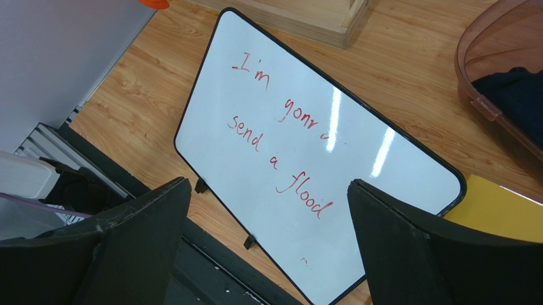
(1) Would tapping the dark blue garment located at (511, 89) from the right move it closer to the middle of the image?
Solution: yes
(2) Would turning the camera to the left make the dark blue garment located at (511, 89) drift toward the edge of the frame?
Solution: yes
